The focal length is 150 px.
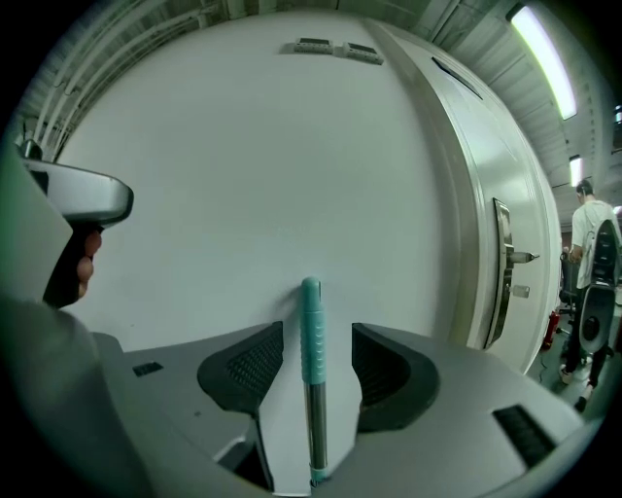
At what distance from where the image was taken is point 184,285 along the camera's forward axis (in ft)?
0.46

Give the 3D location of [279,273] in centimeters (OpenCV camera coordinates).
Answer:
(-3.4, 2.6, 15.0)

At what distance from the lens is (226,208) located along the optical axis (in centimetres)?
14.7

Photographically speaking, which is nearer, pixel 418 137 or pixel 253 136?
pixel 253 136

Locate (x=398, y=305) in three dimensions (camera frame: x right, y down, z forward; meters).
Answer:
(0.107, 0.070, 0.160)

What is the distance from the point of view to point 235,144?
0.15 meters

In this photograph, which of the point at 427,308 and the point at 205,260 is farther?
the point at 427,308

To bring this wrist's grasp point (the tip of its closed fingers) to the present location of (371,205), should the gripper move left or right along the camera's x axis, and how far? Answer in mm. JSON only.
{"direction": "right", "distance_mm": 76}

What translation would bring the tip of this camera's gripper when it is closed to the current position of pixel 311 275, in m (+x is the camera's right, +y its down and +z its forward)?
(0.006, -0.025, 0.046)

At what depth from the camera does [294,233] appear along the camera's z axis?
0.15 metres

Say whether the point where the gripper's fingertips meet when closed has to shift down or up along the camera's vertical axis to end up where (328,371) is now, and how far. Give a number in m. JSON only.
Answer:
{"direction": "down", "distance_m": 0.096}

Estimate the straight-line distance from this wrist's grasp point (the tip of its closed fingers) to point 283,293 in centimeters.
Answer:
4.9

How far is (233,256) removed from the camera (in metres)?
0.15

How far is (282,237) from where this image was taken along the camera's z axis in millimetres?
151

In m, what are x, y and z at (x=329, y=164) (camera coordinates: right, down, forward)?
(0.021, -0.100, 0.159)

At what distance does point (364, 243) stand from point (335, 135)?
144 mm

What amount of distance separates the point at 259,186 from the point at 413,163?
0.700ft

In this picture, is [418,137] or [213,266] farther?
[418,137]

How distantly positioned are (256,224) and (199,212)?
0.07 metres

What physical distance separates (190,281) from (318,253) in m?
0.15

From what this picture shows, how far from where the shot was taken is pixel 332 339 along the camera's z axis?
0.499ft

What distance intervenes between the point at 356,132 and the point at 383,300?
0.22 meters

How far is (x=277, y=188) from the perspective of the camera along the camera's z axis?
0.15m

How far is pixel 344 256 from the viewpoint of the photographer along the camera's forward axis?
156 mm
